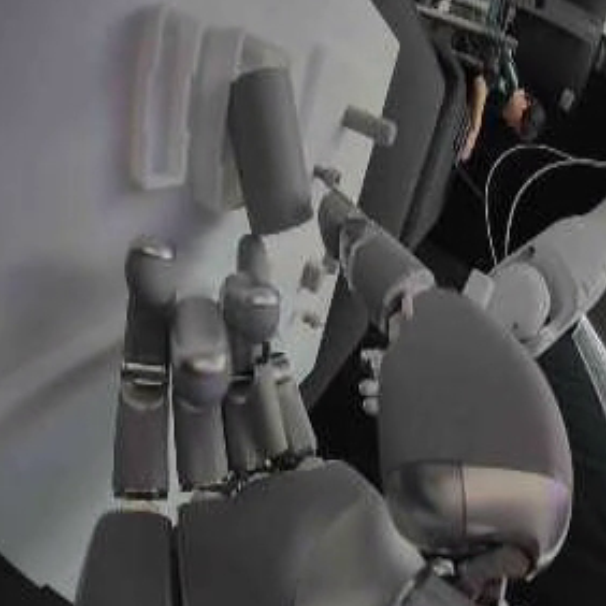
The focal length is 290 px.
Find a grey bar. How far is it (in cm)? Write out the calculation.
Pixel: (271, 149)
Edge pixels: (235, 157), (301, 144)
Apparent size = √((301 - 235)² + (157 - 144)²) = 67 px
Real size ≈ 2.8 cm
Depth = focal length · real size / apparent size = 290 · 2.8 / 67 = 12.1 cm
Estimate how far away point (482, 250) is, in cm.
236.6
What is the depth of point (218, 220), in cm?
15.1
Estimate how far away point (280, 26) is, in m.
0.127
